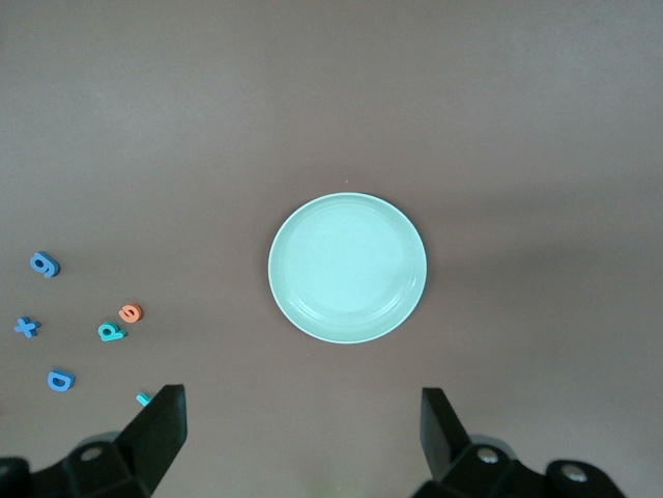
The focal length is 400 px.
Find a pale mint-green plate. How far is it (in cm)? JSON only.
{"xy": [346, 270], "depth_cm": 52.5}
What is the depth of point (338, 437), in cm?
60.1
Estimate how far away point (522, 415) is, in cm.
58.6
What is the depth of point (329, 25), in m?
0.449
